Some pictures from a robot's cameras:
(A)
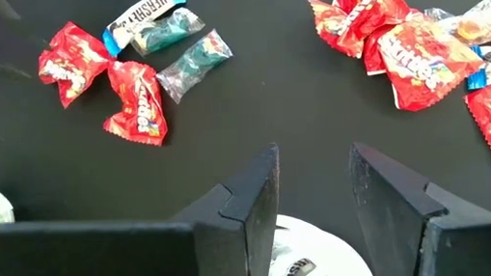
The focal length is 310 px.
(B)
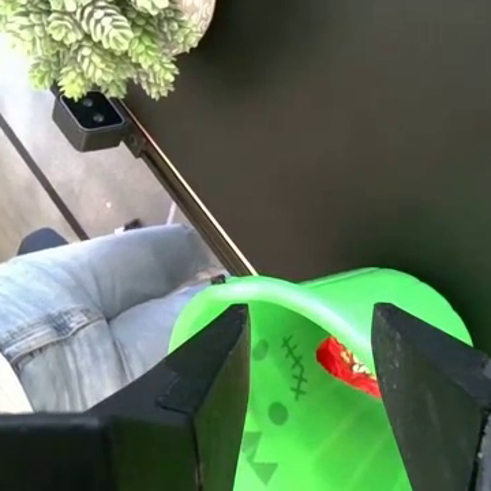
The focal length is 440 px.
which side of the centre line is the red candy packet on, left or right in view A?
left
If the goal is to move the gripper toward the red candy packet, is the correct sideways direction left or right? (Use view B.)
right
